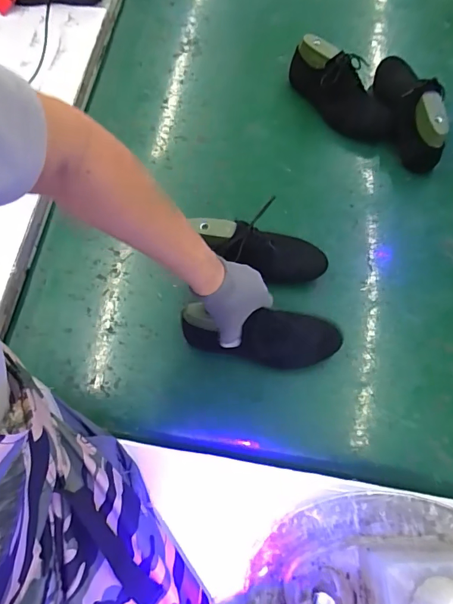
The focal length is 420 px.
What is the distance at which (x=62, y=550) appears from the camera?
387 millimetres

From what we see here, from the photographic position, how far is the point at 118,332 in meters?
0.686

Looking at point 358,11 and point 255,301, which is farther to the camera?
point 358,11

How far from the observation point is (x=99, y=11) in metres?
0.908

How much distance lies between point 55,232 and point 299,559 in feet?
2.100

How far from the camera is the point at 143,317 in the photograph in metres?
0.695

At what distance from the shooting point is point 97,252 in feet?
2.425

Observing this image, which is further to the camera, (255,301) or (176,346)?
(176,346)

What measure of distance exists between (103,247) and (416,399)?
57.1 cm

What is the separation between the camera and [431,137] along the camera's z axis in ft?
2.443

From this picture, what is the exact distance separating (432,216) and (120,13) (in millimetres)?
824

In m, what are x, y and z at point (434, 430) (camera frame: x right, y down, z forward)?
(0.303, 0.189, 0.633)

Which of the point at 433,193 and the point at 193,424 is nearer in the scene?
the point at 193,424

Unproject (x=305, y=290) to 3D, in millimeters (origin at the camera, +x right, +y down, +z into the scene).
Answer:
(129, -18, 703)

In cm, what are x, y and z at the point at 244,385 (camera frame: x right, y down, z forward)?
(2.7, 13.2, 66.3)

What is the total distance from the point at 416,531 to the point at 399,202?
0.537 metres

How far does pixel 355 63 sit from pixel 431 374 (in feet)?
1.898

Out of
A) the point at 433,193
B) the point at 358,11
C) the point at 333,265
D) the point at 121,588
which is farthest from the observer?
the point at 358,11

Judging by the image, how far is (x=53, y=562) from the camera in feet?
1.229

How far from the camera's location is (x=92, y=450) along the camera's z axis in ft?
1.525

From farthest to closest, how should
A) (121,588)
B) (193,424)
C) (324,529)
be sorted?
1. (193,424)
2. (324,529)
3. (121,588)

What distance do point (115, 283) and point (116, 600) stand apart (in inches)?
18.10

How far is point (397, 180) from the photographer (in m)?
0.809
